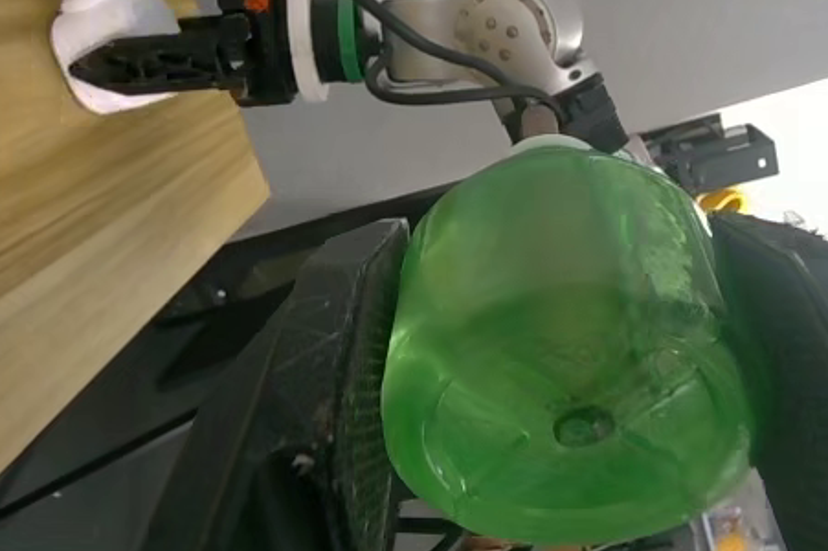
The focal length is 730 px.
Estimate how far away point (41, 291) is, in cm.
30.5
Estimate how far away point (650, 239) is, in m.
0.085
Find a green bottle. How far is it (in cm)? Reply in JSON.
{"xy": [566, 333], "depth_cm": 7.8}
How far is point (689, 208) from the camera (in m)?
0.095
